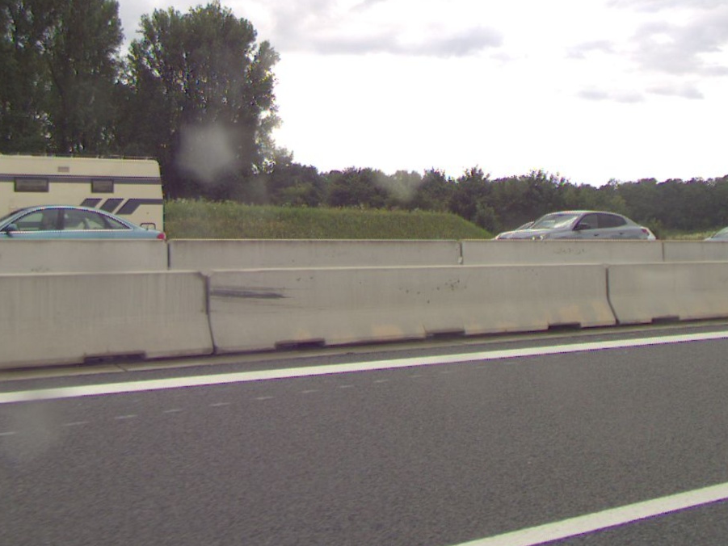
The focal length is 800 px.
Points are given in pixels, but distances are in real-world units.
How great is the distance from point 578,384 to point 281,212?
46.5 m

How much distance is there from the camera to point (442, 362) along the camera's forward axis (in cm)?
830

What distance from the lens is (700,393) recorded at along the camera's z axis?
7.13m

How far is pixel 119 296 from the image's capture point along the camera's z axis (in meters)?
7.60

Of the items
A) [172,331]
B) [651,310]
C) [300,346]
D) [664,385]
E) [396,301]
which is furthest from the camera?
[651,310]

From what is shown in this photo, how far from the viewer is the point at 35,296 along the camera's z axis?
7.13 metres

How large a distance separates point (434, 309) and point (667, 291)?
14.5 ft

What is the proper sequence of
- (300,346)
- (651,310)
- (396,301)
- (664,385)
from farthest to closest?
(651,310) > (396,301) > (300,346) > (664,385)

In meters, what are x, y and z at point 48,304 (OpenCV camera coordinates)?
(-2.93, 0.29, 7.19)

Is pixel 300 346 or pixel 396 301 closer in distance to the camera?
pixel 300 346

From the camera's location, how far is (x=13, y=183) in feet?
76.0

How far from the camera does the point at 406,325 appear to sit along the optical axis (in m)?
9.46

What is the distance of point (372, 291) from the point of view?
9297 mm

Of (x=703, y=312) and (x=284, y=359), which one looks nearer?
(x=284, y=359)

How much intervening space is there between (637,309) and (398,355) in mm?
5075

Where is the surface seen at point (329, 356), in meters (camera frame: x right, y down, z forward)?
(-0.40, 0.86, 8.69)

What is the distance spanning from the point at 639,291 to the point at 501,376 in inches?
210

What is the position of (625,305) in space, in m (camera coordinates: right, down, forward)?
(3.62, 0.41, 11.67)

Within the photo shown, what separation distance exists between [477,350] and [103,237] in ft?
20.4

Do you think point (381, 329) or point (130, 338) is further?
point (381, 329)

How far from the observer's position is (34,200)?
23.6m

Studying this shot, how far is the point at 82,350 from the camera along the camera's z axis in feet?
23.7

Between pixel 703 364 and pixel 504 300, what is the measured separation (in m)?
2.68
